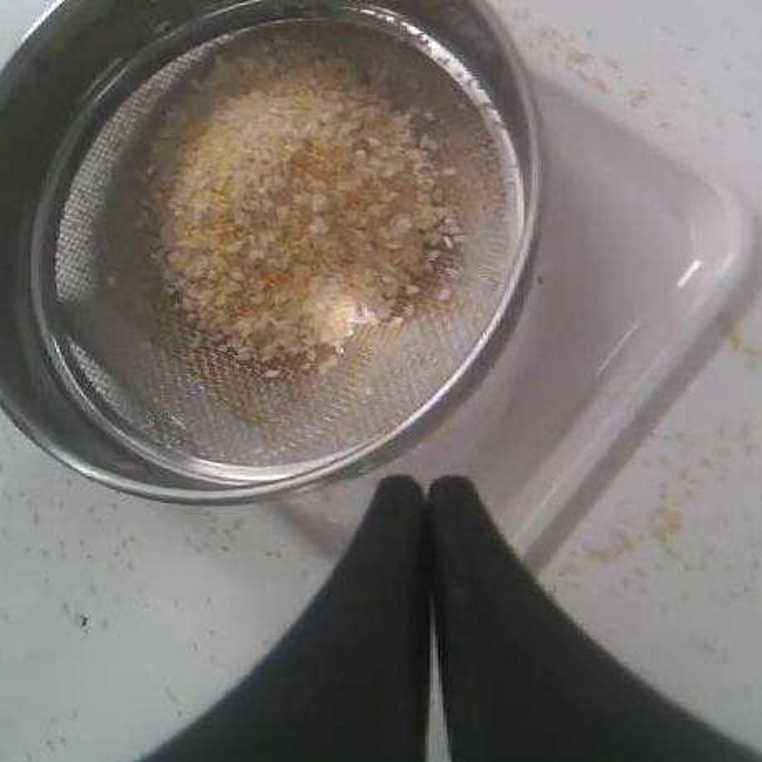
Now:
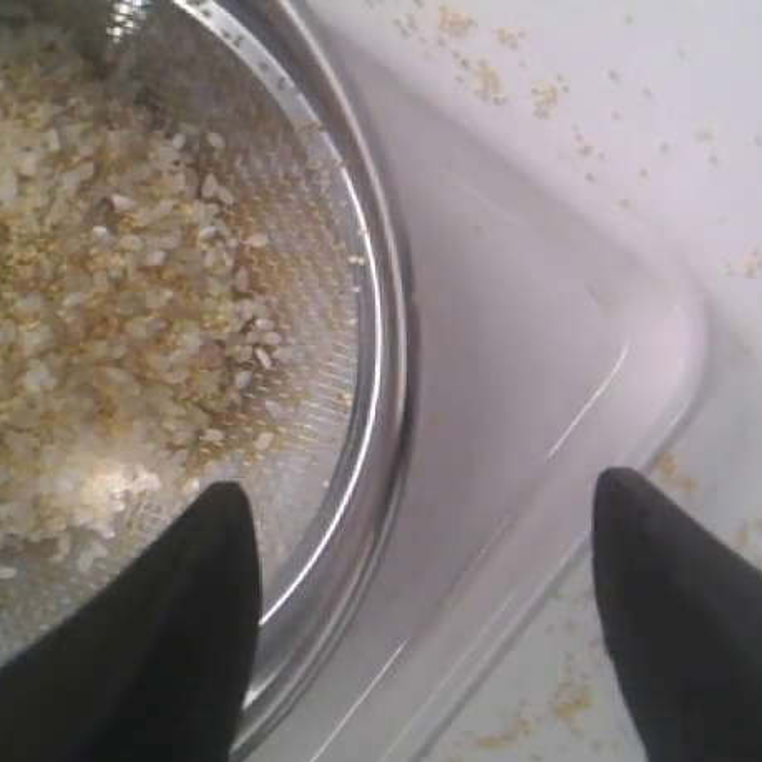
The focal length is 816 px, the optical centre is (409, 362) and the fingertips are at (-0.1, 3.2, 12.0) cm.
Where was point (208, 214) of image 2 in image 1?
[421, 156]
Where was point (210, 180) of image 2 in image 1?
[424, 137]
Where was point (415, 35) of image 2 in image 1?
[554, 63]
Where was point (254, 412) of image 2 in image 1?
[440, 277]
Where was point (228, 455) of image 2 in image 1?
[420, 303]
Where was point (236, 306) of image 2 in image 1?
[433, 209]
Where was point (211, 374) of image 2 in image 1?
[415, 249]
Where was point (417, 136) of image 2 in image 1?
[553, 117]
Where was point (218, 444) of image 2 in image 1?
[414, 296]
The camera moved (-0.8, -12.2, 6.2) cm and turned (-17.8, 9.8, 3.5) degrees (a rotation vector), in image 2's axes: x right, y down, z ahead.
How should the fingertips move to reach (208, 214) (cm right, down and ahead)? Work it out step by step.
Match in image 1: (421, 156)
Lens distortion: small
Without the rotation = (421, 156) rotated by (17.8, -9.8, -3.5) degrees = (247, -149)
Shift in y = -149 - 214 = -363 px
Pixels from centre = -149 - 362 = -511 px
Depth = (focal length · move down - pixels from centre · move ahead) / shift = (816 · (-12.2) - (-511) · 6.2) / (-363) = (-9955.2 - (-3168.2)) / (-363) = -6787 / (-363) = 18.7 cm
Right of the camera = (x - centre x) · depth / focal length = (208 - 409) · 18.7 / 816 = -4.6 cm
Down from the camera = (y - centre y) · depth / focal length = (214 - 362) · 18.7 / 816 = -3.4 cm
Offset = (right, down, depth) - fingertips = (-4.6, -3.4, 18.7) - (-0.1, 3.2, 12.0) = (-4.5, -6.6, 6.7) cm
Between the fingers? no
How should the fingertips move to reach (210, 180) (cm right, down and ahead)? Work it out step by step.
Match in image 1: (424, 137)
Lens distortion: small
Without the rotation = (424, 137) rotated by (17.8, -9.8, -3.5) degrees = (249, -175)
Shift in y = -175 - 180 = -355 px
Pixels from centre = -175 - 362 = -537 px
Depth = (focal length · move down - pixels from centre · move ahead) / shift = (816 · (-12.2) - (-537) · 6.2) / (-355) = (-9955.2 - (-3329.4)) / (-355) = -6625.8 / (-355) = 18.7 cm
Right of the camera = (x - centre x) · depth / focal length = (210 - 409) · 18.7 / 816 = -4.6 cm
Down from the camera = (y - centre y) · depth / focal length = (180 - 362) · 18.7 / 816 = -4.2 cm
Offset = (right, down, depth) - fingertips = (-4.6, -4.2, 18.7) - (-0.1, 3.2, 12.0) = (-4.5, -7.4, 6.7) cm
Between the fingers? no
